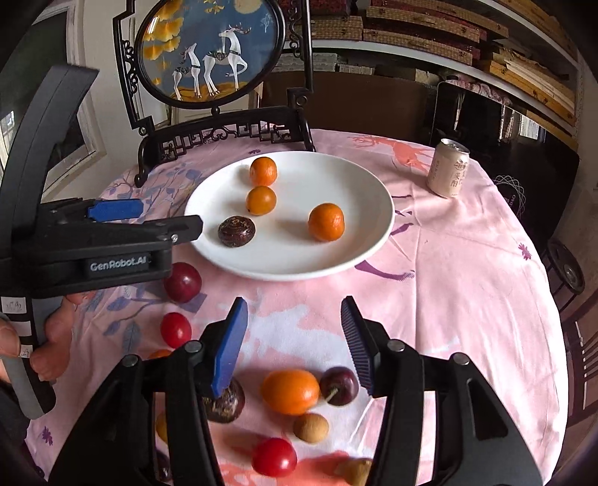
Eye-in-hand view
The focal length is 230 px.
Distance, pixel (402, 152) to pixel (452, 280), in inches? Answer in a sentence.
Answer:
The segment joining pixel (402, 152) and pixel (452, 280) has a length of 14.2 in.
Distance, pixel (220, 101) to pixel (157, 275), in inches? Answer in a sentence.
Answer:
The segment joining pixel (220, 101) and pixel (157, 275) has a length of 16.7 in.
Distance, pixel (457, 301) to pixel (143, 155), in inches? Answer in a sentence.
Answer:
The segment joining pixel (457, 301) and pixel (143, 155) has a length of 23.6 in.
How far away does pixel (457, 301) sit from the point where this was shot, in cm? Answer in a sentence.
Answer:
The range from the camera to pixel (457, 301) is 19.2 cm.
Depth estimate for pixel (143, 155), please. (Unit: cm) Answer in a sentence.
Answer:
From the lens, pixel (143, 155) is about 39.7 cm away.
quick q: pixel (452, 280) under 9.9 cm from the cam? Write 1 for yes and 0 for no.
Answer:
0
